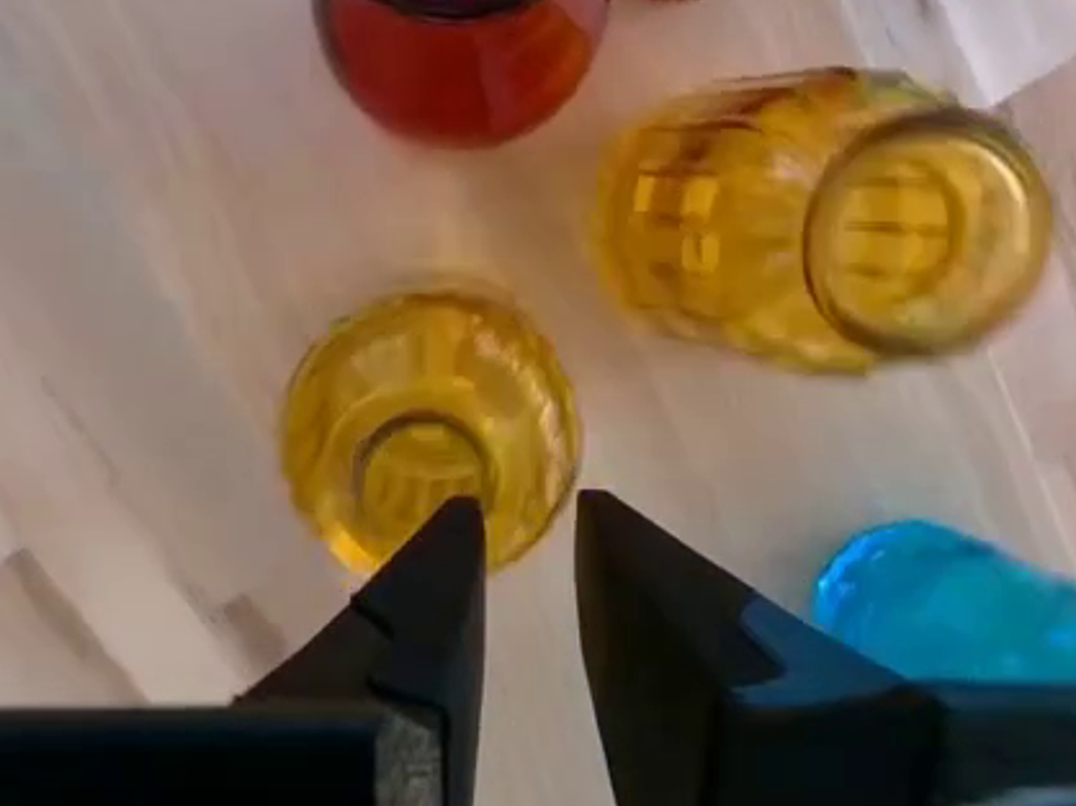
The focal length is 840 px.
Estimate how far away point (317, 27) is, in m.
0.22
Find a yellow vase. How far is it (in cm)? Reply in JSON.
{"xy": [825, 240], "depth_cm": 12.1}
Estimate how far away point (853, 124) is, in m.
0.12
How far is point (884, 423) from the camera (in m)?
0.24
